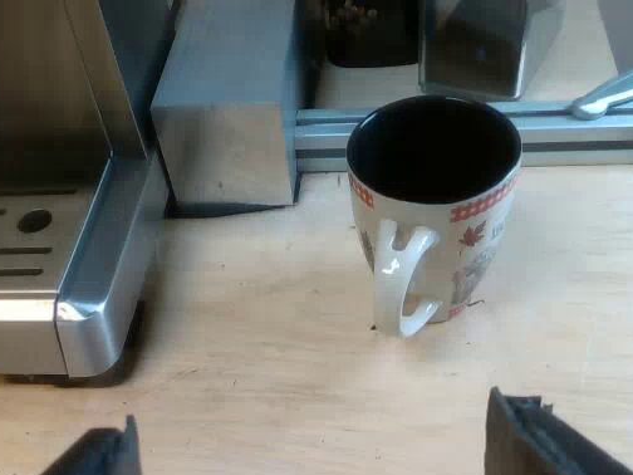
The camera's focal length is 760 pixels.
true width of the mug - 7.4 cm
length estimate for the mug - 11.5 cm
